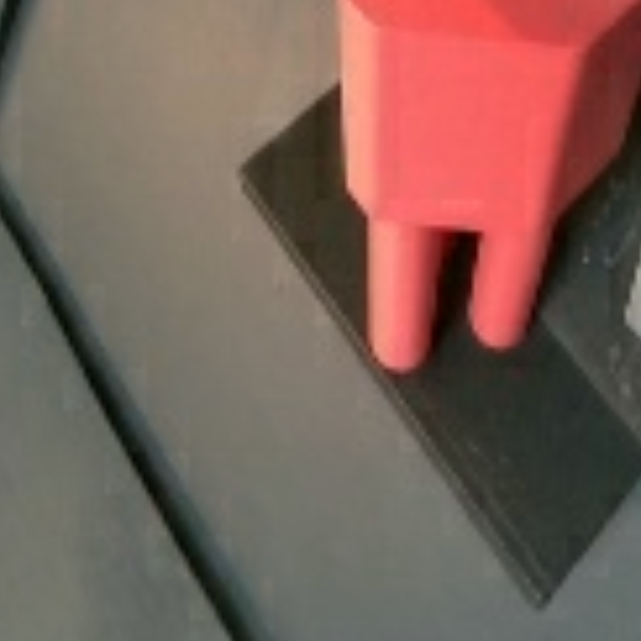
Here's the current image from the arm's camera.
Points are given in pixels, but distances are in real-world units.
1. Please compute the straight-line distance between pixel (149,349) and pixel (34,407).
5.1cm
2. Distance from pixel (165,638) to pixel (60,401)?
8.4cm
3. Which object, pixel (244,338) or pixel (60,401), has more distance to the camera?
pixel (60,401)
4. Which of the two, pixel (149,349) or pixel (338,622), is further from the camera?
pixel (149,349)
